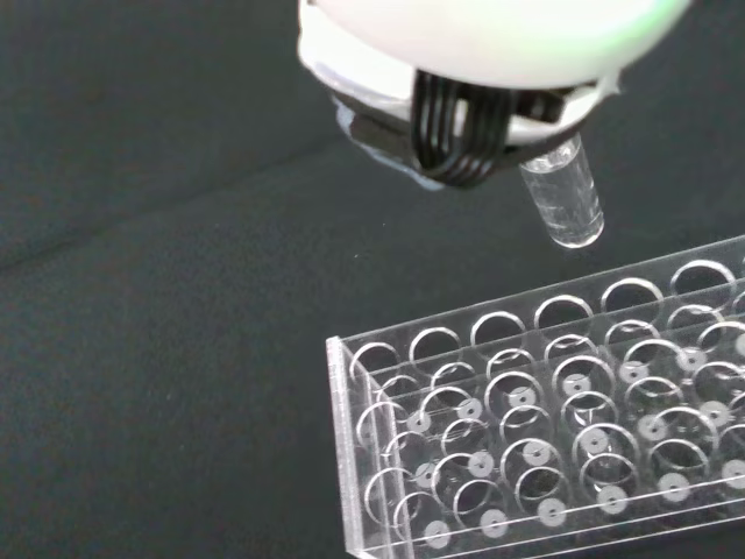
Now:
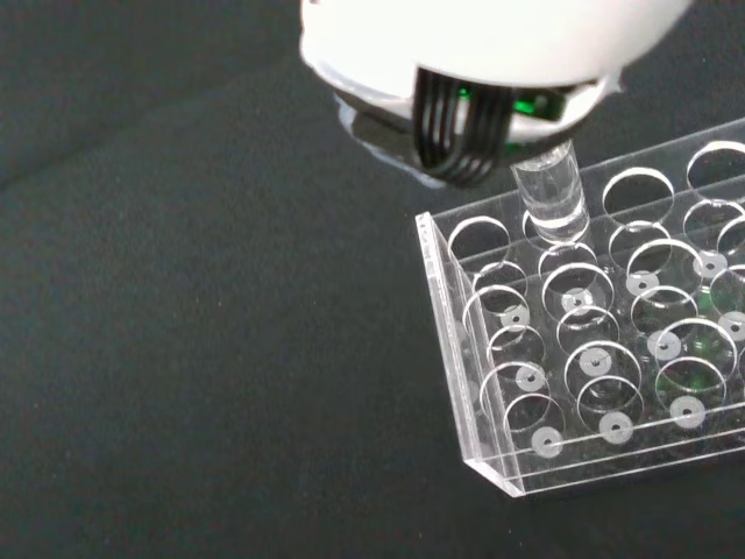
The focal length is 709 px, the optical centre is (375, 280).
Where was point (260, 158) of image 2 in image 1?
[215, 267]
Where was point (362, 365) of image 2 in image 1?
[288, 457]
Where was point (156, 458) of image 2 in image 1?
[100, 535]
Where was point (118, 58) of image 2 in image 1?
[98, 169]
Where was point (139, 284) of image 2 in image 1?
[98, 374]
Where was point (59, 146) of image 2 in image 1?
[39, 244]
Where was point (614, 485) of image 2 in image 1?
out of view
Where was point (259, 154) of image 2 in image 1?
[214, 263]
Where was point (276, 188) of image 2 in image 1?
[227, 294]
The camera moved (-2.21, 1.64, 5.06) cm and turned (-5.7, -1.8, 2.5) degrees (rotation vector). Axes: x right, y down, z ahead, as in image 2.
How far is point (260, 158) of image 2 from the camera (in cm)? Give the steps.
Same point in image 1: (215, 267)
Lens distortion: small
Corrected for the turn = (215, 267) rotated by (5.7, 1.8, -2.5) degrees = (235, 203)
Parallax in y = 203 - 158 = 45 px
Pixels from centre = 203 - 280 = -77 px
Depth = (focal length * move down - pixels from centre * move ahead) / parallax = (709 * 1.64 - (-77) * 5.06) / 45 = (1162.76 - (-389.62)) / 45 = 1552.38 / 45 = 34.5 cm
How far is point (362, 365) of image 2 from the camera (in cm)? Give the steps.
Same point in image 1: (288, 457)
Lens distortion: small
Corrected for the turn = (288, 457) rotated by (5.7, 1.8, -2.5) degrees = (318, 386)
Parallax in x = 318 - 362 = -44 px
Pixels from centre = 318 - 375 = -57 px
Depth = (focal length * move right - pixels from centre * move ahead) / parallax = (709 * (-2.21) - (-57) * 5.06) / (-44) = (-1566.89 - (-288.42)) / (-44) = -1278.47 / (-44) = 29.1 cm
